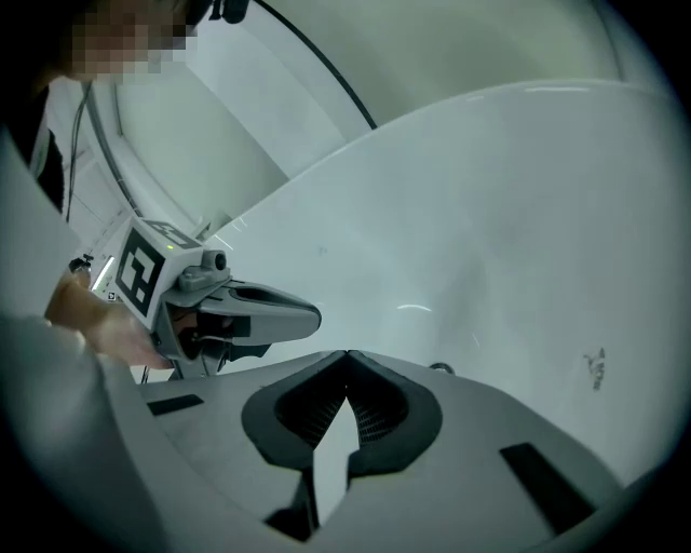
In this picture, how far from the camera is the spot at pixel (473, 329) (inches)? 10.5 inches.
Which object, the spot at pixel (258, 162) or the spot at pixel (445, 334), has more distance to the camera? The spot at pixel (258, 162).
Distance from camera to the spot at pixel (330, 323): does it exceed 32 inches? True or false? False.
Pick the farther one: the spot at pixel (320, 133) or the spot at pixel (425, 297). The spot at pixel (425, 297).
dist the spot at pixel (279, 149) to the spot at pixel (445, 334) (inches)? 23.3 inches.
